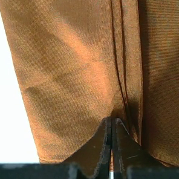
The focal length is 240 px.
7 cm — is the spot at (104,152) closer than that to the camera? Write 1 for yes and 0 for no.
0
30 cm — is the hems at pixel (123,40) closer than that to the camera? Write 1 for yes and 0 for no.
1
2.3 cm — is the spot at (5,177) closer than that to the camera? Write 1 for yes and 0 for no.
0
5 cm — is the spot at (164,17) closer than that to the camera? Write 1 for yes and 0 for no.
0
